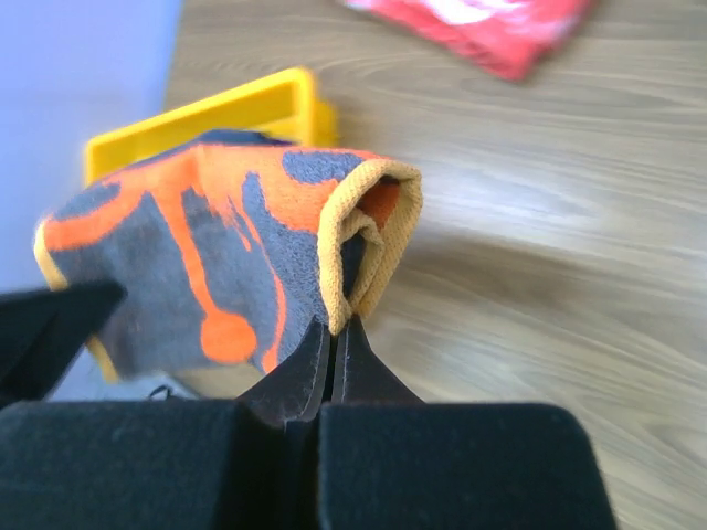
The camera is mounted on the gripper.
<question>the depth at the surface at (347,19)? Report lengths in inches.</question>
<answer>It's 16.5 inches away.</answer>
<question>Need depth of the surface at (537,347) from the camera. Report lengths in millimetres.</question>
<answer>It's about 326 millimetres away.</answer>
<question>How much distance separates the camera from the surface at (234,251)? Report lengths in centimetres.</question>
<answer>Looks like 22.0 centimetres.</answer>
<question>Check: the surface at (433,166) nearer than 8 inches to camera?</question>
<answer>no</answer>
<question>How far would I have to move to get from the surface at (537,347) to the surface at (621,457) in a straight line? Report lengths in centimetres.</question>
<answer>Approximately 9.0 centimetres.</answer>
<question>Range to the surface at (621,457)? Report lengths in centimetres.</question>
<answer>About 29.7 centimetres.</answer>
